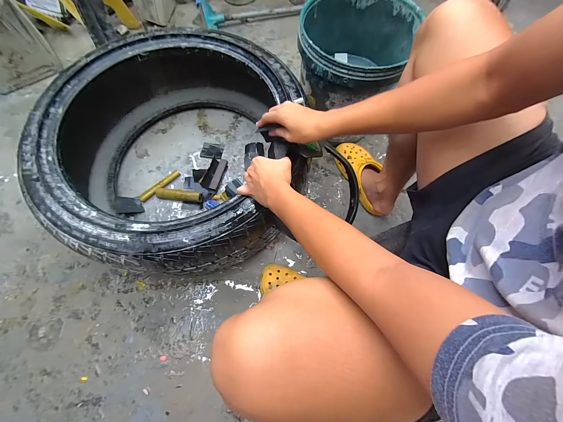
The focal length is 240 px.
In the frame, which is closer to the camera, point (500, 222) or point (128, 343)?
point (500, 222)

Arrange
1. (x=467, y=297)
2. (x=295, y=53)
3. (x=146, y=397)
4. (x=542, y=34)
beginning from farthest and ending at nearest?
1. (x=295, y=53)
2. (x=146, y=397)
3. (x=542, y=34)
4. (x=467, y=297)

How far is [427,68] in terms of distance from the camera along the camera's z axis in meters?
0.40

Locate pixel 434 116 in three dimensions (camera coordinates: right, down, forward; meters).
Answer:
(0.212, -0.130, 0.327)

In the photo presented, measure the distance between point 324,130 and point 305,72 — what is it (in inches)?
12.55

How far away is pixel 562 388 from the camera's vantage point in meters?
0.11

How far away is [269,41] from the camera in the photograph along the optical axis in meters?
1.02

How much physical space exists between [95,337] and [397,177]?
2.832 feet

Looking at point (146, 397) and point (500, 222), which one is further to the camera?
point (146, 397)

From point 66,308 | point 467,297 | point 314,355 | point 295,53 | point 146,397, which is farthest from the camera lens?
point 295,53

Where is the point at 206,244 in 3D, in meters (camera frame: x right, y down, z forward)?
(-0.145, 0.065, 0.455)

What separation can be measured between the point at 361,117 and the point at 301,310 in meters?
0.30

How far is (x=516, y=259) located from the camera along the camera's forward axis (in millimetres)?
232

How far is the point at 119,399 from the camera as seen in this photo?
0.57 m

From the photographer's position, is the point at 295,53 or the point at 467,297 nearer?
the point at 467,297

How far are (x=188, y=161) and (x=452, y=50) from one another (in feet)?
2.39

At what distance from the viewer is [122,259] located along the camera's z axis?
1.472ft

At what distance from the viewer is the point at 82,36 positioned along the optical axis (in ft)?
3.40

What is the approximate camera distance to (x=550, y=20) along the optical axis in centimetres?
22.5

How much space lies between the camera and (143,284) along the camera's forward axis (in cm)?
65.4

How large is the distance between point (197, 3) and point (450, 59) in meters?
1.19

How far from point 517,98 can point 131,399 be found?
90.8cm

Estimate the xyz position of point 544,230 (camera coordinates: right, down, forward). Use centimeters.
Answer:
(24.8, 1.8, 22.3)
